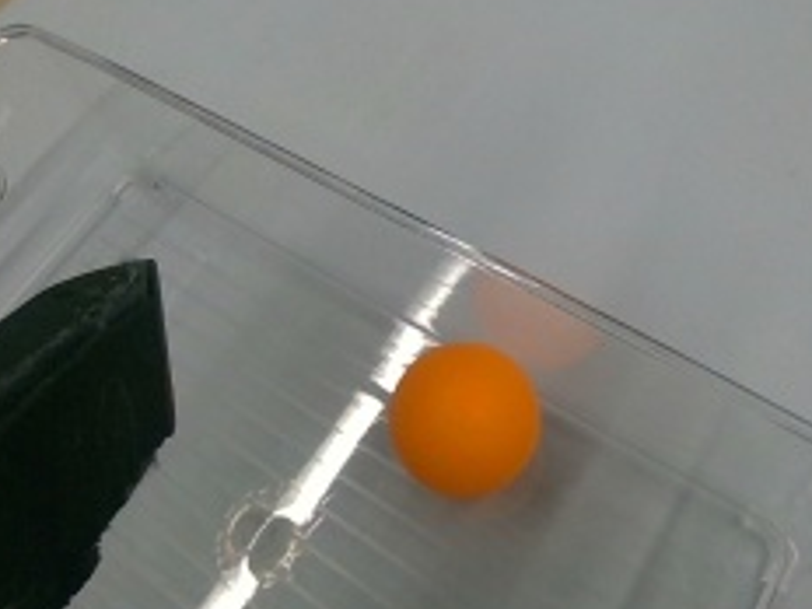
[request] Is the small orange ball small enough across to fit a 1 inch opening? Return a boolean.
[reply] false
